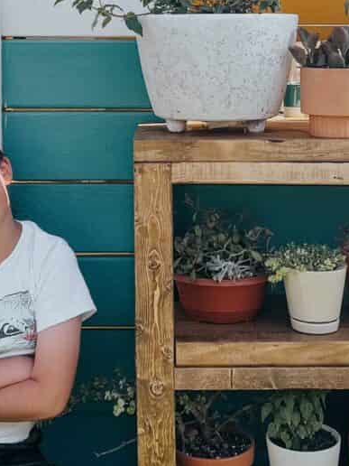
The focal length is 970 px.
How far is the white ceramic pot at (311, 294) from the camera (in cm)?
211.3
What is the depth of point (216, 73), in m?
2.098
